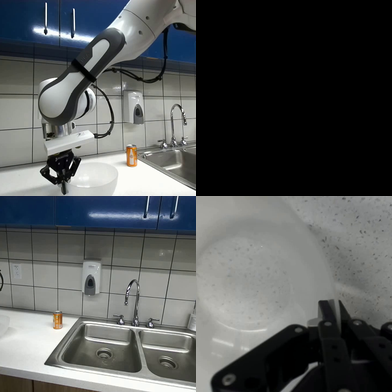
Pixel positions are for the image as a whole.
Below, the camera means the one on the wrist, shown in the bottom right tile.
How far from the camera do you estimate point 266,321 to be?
24.2 cm

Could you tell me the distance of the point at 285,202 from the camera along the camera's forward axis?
19.7 cm

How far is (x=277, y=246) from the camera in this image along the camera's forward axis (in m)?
0.211

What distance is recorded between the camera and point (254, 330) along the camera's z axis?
247mm

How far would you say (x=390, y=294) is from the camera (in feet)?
0.707

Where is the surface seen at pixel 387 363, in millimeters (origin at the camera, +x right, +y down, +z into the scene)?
(38, 28, 85)

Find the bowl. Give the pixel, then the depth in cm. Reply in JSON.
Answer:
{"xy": [221, 288], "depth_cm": 23.3}

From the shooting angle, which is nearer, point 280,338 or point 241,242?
point 280,338

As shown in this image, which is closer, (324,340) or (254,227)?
(324,340)

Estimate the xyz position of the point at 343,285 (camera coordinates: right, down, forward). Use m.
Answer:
(0.051, -0.008, 0.218)

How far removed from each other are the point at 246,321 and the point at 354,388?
18.8cm

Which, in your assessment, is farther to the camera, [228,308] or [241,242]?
[228,308]

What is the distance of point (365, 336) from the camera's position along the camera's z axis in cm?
11.0

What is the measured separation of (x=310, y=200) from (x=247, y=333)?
0.160 metres

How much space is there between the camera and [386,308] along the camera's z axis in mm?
221

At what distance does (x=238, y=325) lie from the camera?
248mm

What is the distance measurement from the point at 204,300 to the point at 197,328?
34 millimetres
